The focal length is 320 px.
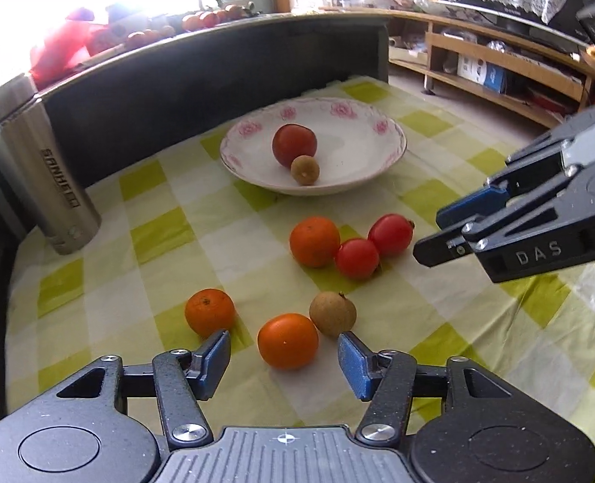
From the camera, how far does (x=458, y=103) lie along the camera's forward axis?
1.216 meters

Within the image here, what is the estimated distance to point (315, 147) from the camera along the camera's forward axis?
29.4cm

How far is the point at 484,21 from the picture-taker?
1.085 m

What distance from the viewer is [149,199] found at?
1.022 ft

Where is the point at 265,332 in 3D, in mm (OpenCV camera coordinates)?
(-17, 49, 169)

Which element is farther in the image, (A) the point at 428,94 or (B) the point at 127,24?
(A) the point at 428,94

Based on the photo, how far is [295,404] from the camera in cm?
16.3

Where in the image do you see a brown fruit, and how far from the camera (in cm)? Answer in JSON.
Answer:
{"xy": [333, 314], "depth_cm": 18.0}

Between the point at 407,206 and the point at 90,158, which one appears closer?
the point at 407,206

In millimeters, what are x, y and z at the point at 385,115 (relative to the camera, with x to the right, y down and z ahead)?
(95, -138, 321)

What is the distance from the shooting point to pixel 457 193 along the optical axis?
0.277m

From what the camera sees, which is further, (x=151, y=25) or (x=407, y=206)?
(x=151, y=25)

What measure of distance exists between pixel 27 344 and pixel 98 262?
10.4 cm

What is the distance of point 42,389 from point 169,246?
0.163 m

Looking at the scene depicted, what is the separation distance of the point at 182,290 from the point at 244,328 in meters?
0.059

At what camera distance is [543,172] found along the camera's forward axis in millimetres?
142

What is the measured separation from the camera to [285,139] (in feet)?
0.935

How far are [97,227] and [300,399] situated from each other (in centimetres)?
26.5
